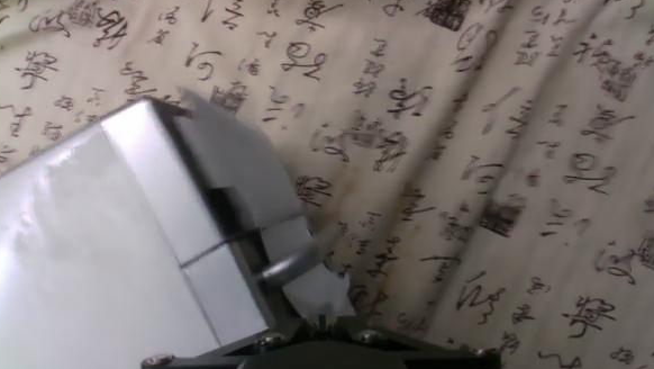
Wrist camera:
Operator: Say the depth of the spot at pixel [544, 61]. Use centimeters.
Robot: 46.7
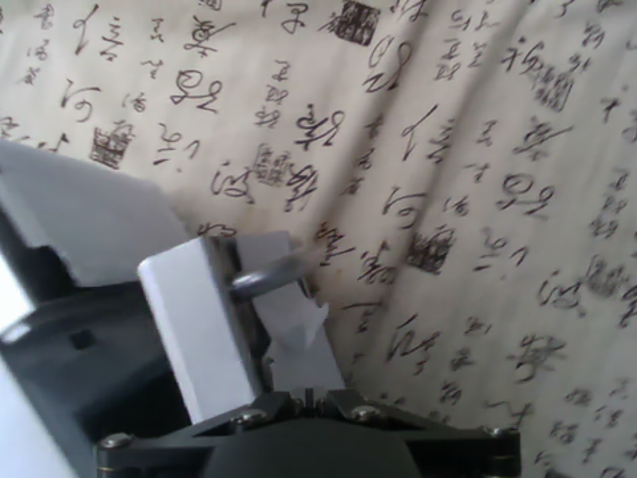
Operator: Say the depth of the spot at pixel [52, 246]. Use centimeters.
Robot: 26.7
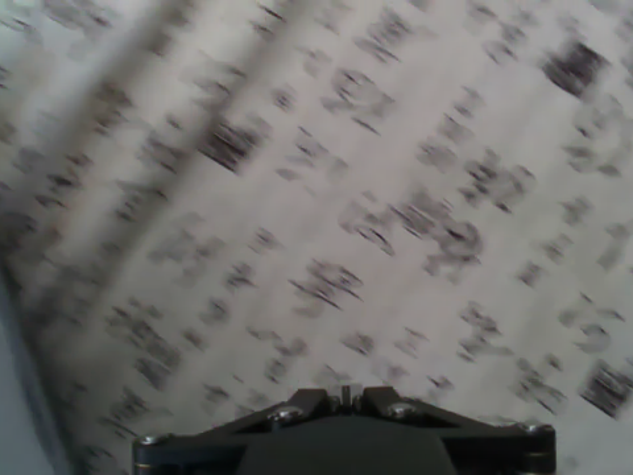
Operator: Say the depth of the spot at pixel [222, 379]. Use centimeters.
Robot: 41.0
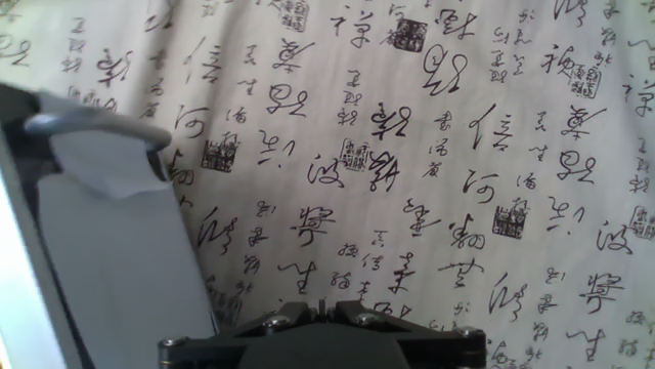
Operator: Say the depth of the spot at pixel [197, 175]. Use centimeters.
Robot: 47.0
